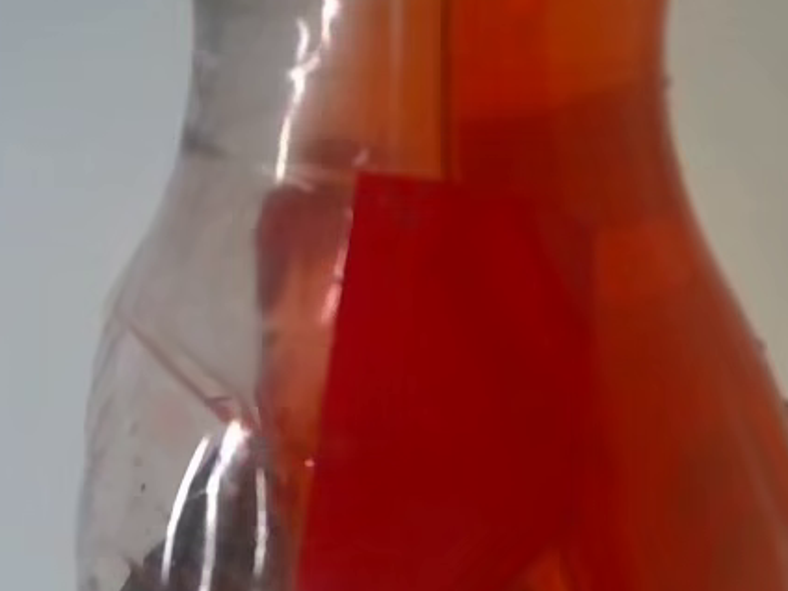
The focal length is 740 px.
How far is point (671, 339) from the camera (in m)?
0.21
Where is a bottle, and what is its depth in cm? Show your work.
Location: (467, 75)
Edge pixels: (93, 377), (772, 377)
Apparent size = 772 - 93 = 679 px
Real size ≈ 22.2 cm
Distance from the camera = focal length * real size / apparent size = 740 * 22.2 / 679 = 24.2 cm
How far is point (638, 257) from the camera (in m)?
0.22
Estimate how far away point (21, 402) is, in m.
0.27
